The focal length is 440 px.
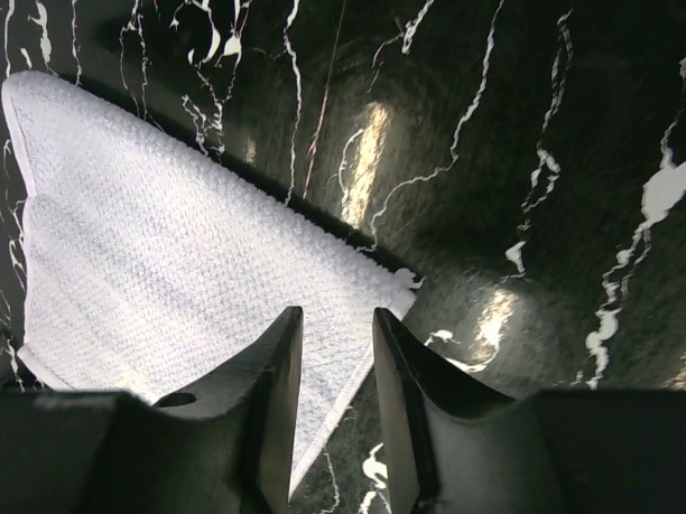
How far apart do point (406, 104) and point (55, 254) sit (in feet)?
0.823

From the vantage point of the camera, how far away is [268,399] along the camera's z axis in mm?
77

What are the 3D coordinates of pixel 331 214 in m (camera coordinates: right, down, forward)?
(-0.005, -0.019, 0.195)

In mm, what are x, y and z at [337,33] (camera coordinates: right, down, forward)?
(-2, -86, 168)

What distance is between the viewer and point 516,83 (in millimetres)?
148

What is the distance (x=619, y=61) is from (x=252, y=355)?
138 mm

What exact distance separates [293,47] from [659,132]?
13.4 centimetres

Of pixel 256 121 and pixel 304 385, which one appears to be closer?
pixel 256 121

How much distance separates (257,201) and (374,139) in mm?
61

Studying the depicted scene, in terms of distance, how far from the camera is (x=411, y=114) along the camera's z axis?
16.6 cm

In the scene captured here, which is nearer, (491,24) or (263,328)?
(491,24)

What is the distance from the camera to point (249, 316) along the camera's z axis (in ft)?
0.744

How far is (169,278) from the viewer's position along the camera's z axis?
0.246 meters

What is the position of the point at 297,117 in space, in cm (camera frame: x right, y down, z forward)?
(-1.9, -5.9, 18.6)

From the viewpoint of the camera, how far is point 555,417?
0.108 feet

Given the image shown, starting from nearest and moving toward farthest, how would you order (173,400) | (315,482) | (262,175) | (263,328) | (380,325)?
(173,400) → (380,325) → (262,175) → (263,328) → (315,482)

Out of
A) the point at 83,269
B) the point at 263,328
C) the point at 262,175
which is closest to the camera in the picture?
the point at 262,175

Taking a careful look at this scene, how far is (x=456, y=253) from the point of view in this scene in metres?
0.175

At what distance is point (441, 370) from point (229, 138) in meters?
0.158

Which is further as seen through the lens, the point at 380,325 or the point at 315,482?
the point at 315,482

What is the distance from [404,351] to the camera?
0.101 m

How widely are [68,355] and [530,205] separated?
0.334 m

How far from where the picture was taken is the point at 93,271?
0.272m
